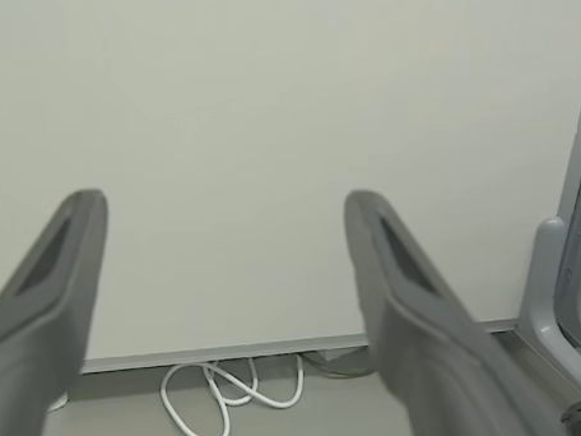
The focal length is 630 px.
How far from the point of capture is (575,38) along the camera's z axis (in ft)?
2.568

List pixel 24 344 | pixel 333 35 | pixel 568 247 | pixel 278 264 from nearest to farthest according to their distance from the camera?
pixel 24 344
pixel 333 35
pixel 278 264
pixel 568 247

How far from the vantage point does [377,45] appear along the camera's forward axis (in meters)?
0.724

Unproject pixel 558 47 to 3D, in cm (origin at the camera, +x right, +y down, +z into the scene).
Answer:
(33.4, -21.3, 78.2)

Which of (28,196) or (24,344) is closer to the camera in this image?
(24,344)

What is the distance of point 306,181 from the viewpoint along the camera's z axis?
2.556ft

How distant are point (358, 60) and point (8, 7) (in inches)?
15.42

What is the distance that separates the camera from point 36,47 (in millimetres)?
633

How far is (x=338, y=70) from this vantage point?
0.725 m

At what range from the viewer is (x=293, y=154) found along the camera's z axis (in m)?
0.759

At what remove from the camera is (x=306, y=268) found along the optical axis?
83.5cm

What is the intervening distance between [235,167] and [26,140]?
0.795 feet

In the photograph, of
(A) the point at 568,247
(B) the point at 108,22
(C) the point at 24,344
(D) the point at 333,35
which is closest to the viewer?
(C) the point at 24,344

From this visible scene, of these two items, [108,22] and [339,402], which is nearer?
[108,22]

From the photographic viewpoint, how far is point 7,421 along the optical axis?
69 mm

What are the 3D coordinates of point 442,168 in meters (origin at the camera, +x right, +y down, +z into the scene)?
(0.197, -0.064, 0.820)

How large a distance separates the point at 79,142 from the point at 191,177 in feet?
0.450

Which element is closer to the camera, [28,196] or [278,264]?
[28,196]

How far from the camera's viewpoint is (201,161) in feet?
2.411

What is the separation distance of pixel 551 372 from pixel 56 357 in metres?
0.969

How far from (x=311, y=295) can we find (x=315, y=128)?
23.7cm

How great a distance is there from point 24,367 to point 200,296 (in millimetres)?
751

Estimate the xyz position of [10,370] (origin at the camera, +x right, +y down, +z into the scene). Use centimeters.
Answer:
(-3.3, 1.8, 7.3)
